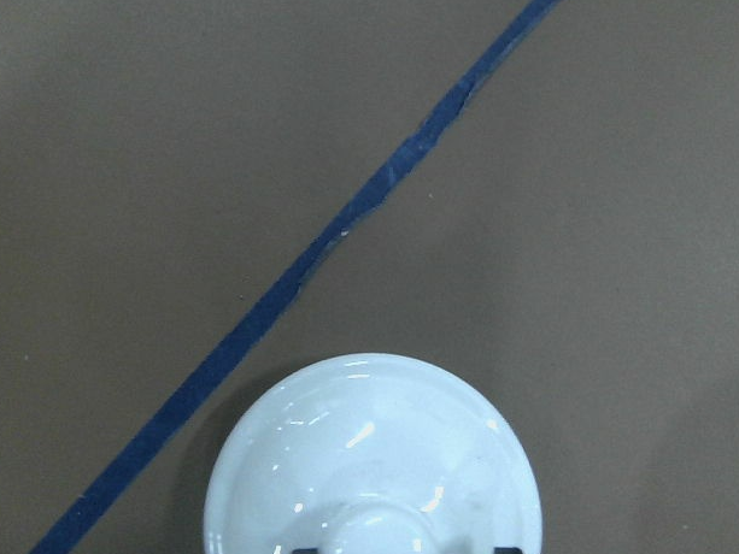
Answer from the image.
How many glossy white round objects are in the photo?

Just one

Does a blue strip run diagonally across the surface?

Yes, a blue strip runs diagonally across the surface.

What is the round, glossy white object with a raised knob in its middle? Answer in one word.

Lid

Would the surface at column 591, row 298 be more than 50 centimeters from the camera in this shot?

No

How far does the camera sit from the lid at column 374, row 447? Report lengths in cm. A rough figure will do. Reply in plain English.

From the viewpoint of this photo, the lid at column 374, row 447 is 17 centimeters away.

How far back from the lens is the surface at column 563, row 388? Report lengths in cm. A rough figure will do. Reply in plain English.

The depth of the surface at column 563, row 388 is 20 centimeters.

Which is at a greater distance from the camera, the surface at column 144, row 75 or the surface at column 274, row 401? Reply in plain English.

Between the surface at column 274, row 401 and the surface at column 144, row 75, the one that lies farther from the camera is the surface at column 144, row 75.

